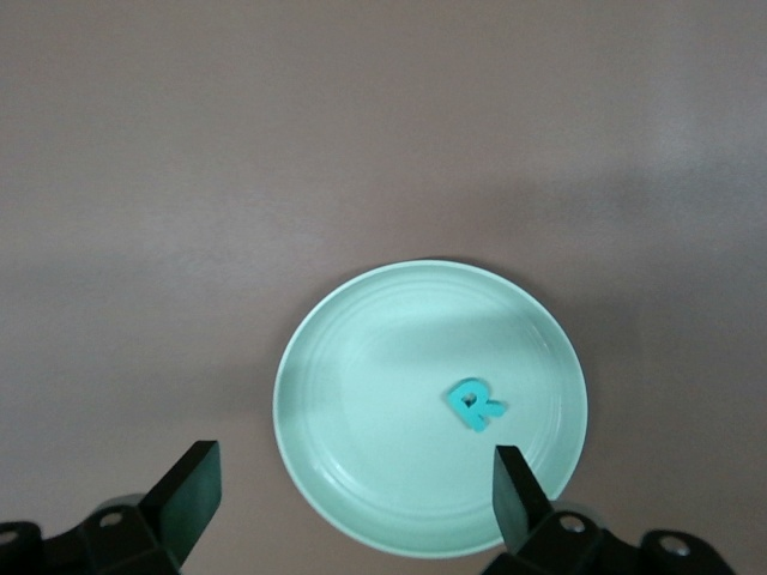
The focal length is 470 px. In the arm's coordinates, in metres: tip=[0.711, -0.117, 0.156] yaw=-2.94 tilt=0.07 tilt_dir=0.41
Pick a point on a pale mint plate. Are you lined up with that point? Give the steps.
Pale mint plate: pixel (429, 364)
Where the gripper would land: (387, 361)
Error right in the picture ≈ 0.028 m
Error up in the picture ≈ -0.003 m
Picture right, in the arm's axes = (cos(yaw), sin(yaw)) = (cos(-2.94), sin(-2.94)) = (-0.980, -0.200)
Picture up, in the arm's axes = (-sin(yaw), cos(yaw)) = (0.200, -0.980)
Move = error right × picture right + error up × picture up = 0.028 × (-0.980, -0.200) + (-0.003) × (0.200, -0.980) = (-0.028, -0.003) m
Goal = tip + move = (0.711, -0.117) + (-0.028, -0.003) = (0.683, -0.120) m
Length of the move = √((-0.028)² + (-0.003)²) = 0.028 m
Lined up (within 0.02 m)? 0.028 ≥ 0.02, so no
